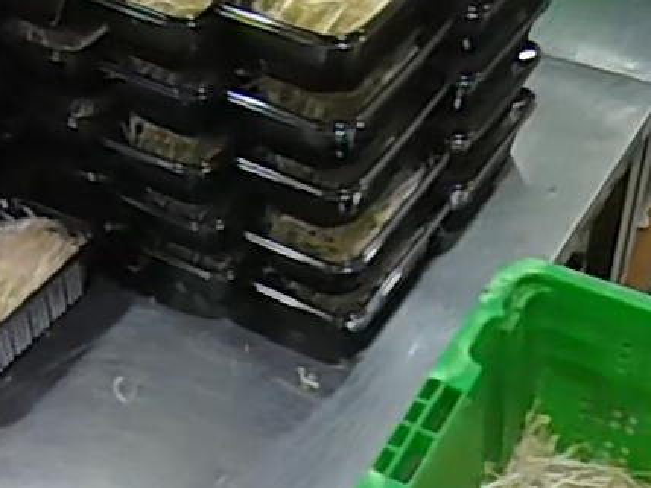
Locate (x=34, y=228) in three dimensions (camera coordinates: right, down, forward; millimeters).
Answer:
(-276, -14, 905)

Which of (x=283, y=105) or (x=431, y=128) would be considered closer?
(x=283, y=105)

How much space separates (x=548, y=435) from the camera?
88.3 centimetres

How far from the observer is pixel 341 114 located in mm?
695

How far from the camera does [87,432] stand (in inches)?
31.77

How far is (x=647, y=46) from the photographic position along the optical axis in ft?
3.95

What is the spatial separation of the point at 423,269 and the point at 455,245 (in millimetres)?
45

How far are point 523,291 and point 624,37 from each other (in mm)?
603

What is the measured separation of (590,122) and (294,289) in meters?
0.43

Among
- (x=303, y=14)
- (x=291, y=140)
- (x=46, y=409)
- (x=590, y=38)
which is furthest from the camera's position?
(x=590, y=38)

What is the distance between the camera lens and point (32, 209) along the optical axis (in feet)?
3.03

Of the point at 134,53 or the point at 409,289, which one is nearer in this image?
the point at 134,53

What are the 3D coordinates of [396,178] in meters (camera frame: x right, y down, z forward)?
(0.061, -0.056, 0.811)

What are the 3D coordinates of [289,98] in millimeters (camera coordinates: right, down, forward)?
(-27, -112, 722)

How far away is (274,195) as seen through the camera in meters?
0.79

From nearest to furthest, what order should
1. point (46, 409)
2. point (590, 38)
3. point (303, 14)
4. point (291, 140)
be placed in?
point (303, 14) → point (291, 140) → point (46, 409) → point (590, 38)

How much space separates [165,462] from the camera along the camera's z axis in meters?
0.78

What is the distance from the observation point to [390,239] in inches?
32.78

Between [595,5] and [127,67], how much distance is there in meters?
0.79

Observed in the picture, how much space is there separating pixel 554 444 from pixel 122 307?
42.8 centimetres

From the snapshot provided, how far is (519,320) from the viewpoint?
76.7 centimetres

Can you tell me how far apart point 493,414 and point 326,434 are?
14.4 cm
